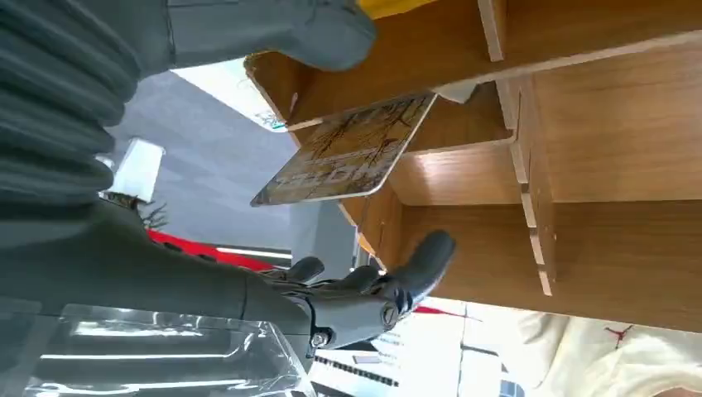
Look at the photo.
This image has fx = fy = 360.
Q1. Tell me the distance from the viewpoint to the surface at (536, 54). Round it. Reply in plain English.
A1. Maybe 10 centimeters.

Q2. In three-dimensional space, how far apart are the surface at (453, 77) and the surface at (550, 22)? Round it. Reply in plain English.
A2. It comes to 3 centimeters.

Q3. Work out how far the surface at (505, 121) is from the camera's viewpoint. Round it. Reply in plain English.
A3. Estimated at 12 centimeters.

